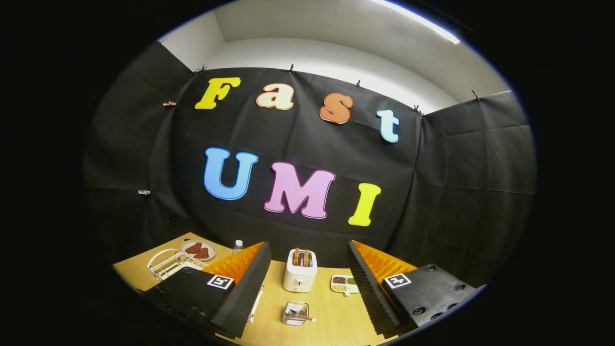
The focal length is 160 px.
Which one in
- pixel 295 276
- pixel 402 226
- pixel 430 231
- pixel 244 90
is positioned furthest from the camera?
pixel 402 226

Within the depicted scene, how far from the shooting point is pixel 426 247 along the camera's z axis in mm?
673

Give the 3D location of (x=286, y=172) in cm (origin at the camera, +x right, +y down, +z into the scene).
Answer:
(-13.0, -4.1, 81.1)

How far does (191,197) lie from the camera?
2.389ft

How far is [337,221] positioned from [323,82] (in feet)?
3.33

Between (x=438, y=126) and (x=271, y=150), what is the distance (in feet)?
3.87

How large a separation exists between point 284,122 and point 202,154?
1.720 ft

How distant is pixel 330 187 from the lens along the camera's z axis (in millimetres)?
846

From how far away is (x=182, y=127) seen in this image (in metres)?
0.71

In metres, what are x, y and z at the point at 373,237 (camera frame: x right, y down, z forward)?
(0.391, 0.423, 0.888)

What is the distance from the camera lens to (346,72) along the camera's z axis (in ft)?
3.09

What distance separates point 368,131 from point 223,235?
44.21 inches

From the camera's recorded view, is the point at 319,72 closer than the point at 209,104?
No

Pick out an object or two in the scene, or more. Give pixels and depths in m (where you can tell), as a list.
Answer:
- white wire dish rack (170, 264)
- cream toaster (300, 271): 0.474 m
- small clear square basket (295, 313)

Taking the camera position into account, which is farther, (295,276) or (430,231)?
(430,231)

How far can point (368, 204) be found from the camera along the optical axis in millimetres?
878

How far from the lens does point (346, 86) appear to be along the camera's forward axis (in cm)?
88.6

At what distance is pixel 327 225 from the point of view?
0.84 meters
